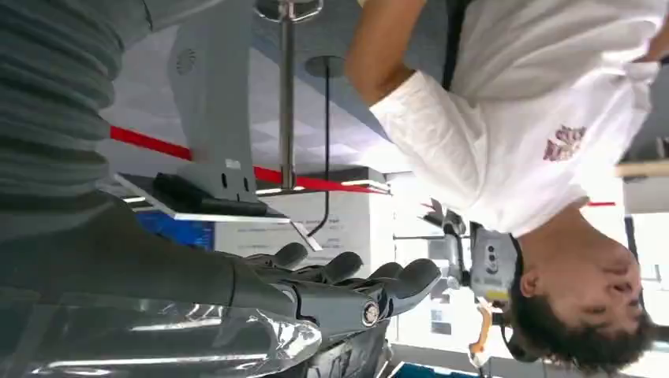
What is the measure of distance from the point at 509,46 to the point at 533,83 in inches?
3.06

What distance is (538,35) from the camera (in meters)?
0.557

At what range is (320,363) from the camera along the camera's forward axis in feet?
8.563

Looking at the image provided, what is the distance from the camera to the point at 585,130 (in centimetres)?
58.0

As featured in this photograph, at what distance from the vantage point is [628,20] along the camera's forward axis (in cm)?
53.1

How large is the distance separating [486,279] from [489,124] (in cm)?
126.8

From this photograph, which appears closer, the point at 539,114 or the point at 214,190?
the point at 539,114

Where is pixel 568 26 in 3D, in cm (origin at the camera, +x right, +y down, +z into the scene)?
(37.5, -26.6, 54.3)

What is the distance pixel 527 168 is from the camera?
1.928 ft

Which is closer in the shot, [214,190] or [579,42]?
[579,42]

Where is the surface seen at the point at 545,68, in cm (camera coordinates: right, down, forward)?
(35.0, -20.4, 56.3)

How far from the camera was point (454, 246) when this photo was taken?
6.299 feet

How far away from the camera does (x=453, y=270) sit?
1903 mm

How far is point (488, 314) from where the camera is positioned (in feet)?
5.388

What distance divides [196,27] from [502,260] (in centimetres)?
161.2

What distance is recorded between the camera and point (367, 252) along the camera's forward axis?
5714mm

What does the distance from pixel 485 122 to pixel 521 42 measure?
142 millimetres

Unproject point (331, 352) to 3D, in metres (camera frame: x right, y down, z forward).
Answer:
(-0.028, 1.314, 2.768)

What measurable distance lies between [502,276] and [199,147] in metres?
1.425

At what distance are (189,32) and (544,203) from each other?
1.203m
